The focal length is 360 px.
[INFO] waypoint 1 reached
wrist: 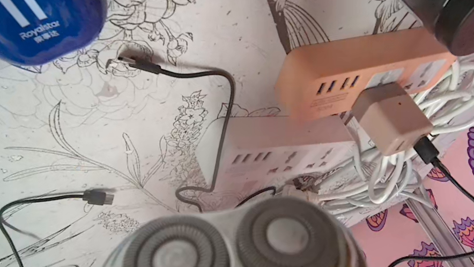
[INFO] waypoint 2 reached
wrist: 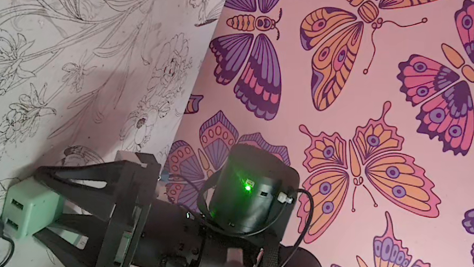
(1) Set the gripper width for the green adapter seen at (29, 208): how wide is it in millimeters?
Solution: roughly 43 millimetres
